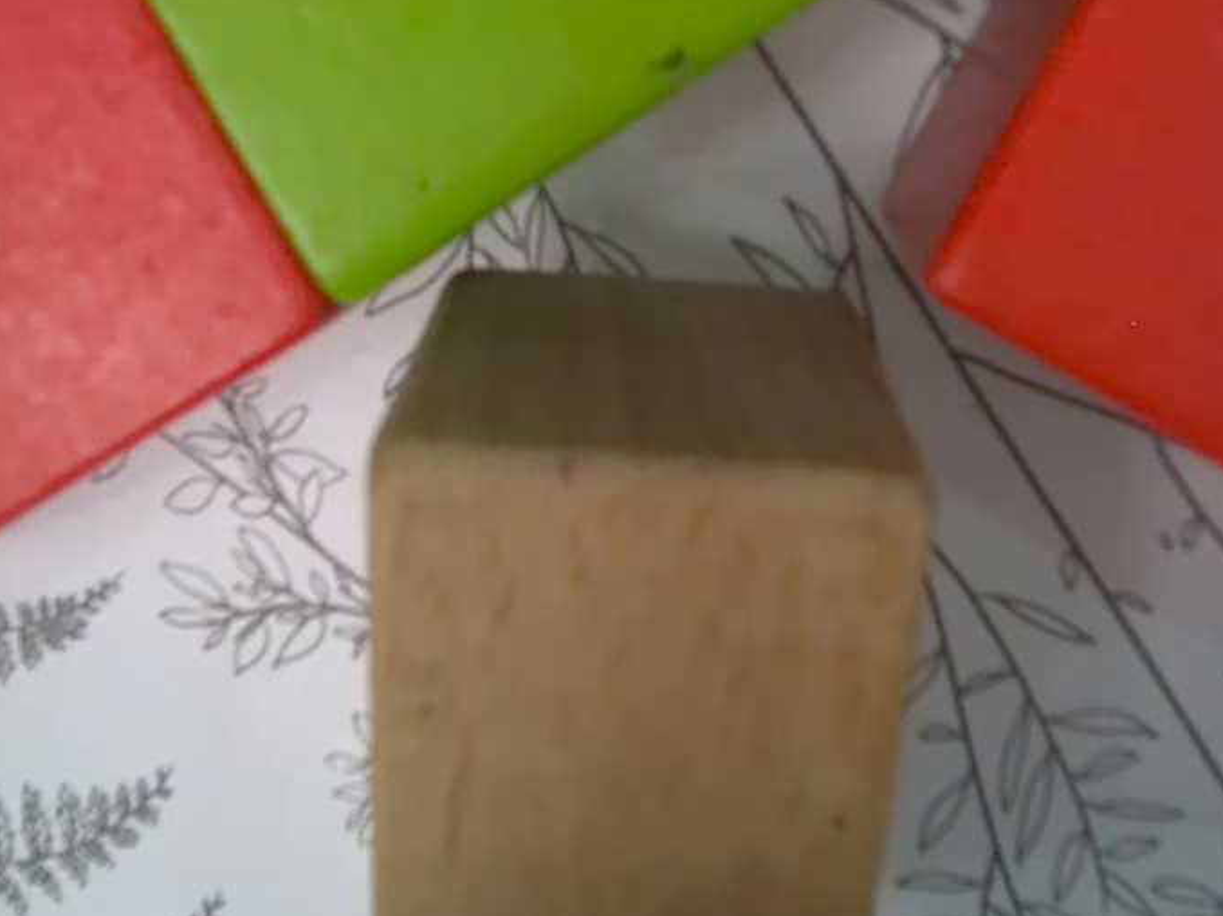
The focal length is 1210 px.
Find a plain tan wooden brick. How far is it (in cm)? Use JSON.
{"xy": [646, 460], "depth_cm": 6.4}
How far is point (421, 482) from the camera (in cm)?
6.5
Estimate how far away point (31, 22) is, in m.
0.072
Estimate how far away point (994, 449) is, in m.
0.098
